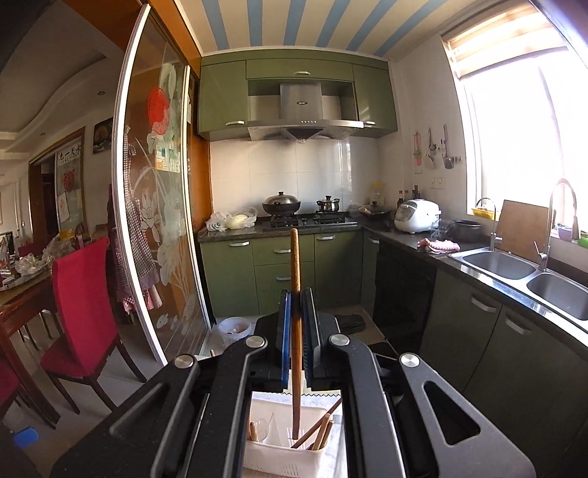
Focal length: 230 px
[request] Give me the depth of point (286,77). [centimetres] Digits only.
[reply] 154
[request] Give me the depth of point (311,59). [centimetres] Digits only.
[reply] 150
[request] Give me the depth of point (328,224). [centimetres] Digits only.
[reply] 177
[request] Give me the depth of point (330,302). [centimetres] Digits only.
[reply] 188
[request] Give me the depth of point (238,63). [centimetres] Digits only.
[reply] 145
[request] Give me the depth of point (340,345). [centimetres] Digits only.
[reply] 8
